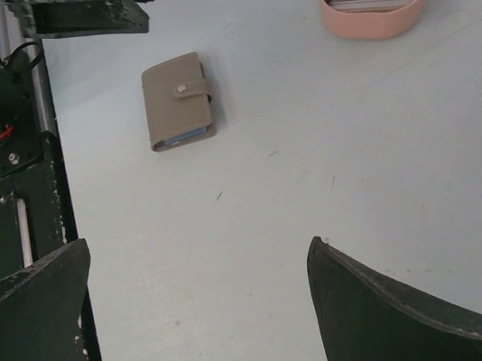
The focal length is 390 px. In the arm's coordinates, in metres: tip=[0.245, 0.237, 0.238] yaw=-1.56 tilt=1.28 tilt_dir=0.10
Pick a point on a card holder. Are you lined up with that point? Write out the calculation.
Card holder: pixel (174, 83)
Spot straight below the gripper: (272, 312)
Offset right in the image ≈ -0.091 m
Offset up in the image ≈ 0.256 m
Image right, in the arm's axes = (cos(yaw), sin(yaw)) = (cos(-1.56), sin(-1.56)) = (0.011, -1.000)
Image up, in the arm's axes = (-sin(yaw), cos(yaw)) = (1.000, 0.011)
Move = offset right × image right + offset up × image up = -0.091 × (0.011, -1.000) + 0.256 × (1.000, 0.011) = (0.255, 0.094) m
Target = tip + move = (0.245, 0.237) + (0.255, 0.094) = (0.500, 0.331) m
Distance to move = √(0.255² + 0.094²) = 0.272 m
Lined up (within 0.02 m)? 0.272 ≥ 0.02, so no
